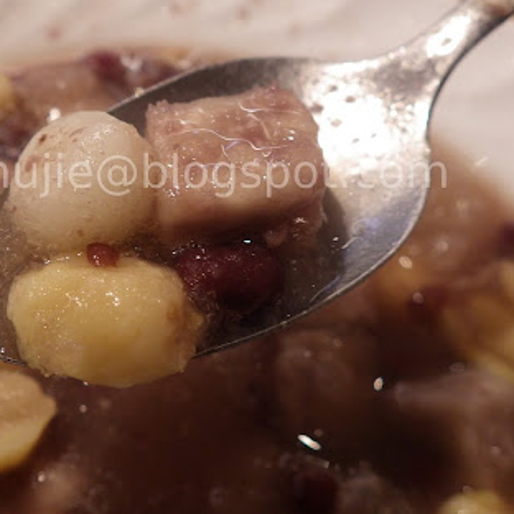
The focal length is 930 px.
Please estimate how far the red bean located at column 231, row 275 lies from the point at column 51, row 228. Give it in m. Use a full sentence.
A string stretched from the red bean located at column 231, row 275 to the point at column 51, row 228 would measure 0.019 m.

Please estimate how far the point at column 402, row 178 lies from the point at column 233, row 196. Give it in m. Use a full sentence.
A string stretched from the point at column 402, row 178 to the point at column 233, row 196 would measure 0.028 m.

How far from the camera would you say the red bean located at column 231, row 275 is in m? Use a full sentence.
The red bean located at column 231, row 275 lies at roughly 0.094 m from the camera.

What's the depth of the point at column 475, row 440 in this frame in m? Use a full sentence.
As far as I can tell, the point at column 475, row 440 is 0.113 m from the camera.

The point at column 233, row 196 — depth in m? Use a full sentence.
The point at column 233, row 196 appears at a camera distance of 0.094 m.

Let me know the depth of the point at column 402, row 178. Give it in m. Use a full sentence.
The estimated depth of the point at column 402, row 178 from the camera is 0.110 m.

